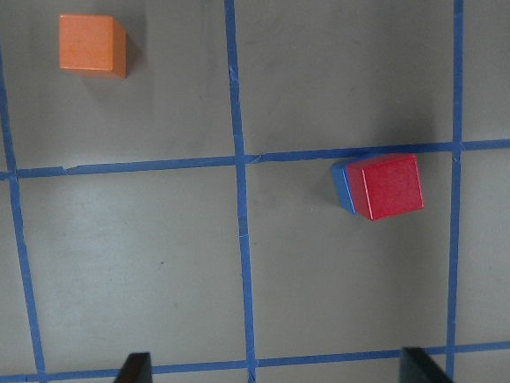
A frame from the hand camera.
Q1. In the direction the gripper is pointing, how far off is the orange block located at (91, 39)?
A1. roughly 22.8 cm

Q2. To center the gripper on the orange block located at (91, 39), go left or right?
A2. left

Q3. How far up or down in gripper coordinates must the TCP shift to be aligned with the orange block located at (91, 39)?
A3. up 19.2 cm

